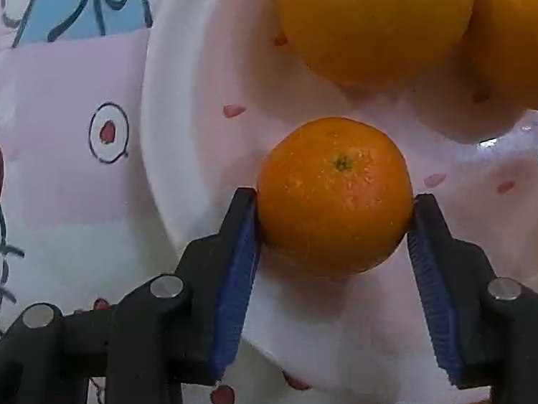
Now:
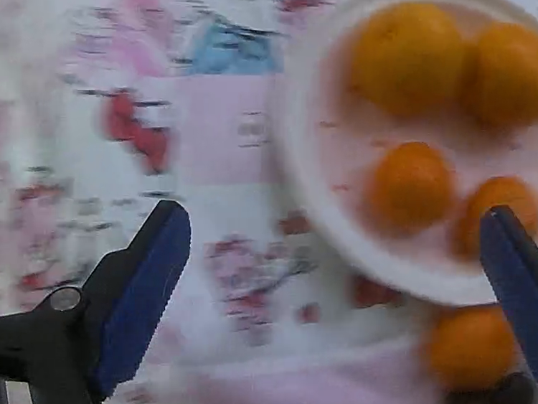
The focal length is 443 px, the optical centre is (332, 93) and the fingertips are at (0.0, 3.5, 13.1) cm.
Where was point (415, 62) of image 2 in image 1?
out of view
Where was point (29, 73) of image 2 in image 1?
out of view
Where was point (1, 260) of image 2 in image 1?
out of view
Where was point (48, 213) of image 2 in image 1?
out of view
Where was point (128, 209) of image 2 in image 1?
out of view
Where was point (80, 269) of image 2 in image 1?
out of view
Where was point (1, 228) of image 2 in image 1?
out of view
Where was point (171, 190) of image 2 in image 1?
[0, 240]
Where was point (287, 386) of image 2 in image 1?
out of view
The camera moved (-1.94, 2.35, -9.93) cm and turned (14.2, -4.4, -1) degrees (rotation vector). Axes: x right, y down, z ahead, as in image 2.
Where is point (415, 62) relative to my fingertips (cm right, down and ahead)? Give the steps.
Match in image 1: out of view, so can't triangulate
Estimated depth ≈ 21.8 cm
Right of the camera = (x − centre x) × depth ÷ focal length = (415 − 332) × 21.8 ÷ 443 = 4.1 cm
Down from the camera = (y − centre y) × depth ÷ focal length = (62 − 93) × 21.8 ÷ 443 = -1.5 cm
Offset = (right, down, depth) − fingertips = (4.1, -1.5, 21.8) − (0.0, 3.5, 13.1) = (4.1, -5.0, 8.7) cm
Between the fingers? no
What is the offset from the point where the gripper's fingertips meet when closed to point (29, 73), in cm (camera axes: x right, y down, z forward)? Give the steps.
Match in image 1: out of view, so can't triangulate
Estimated depth ≈ 21.0 cm
Right of the camera ≈ -17.3 cm
Down from the camera ≈ -1.2 cm
Offset = (right, down, depth) − fingertips = (-17.3, -1.2, 21.0) − (0.0, 3.5, 13.1) = (-17.3, -4.7, 7.9) cm
Between the fingers? no
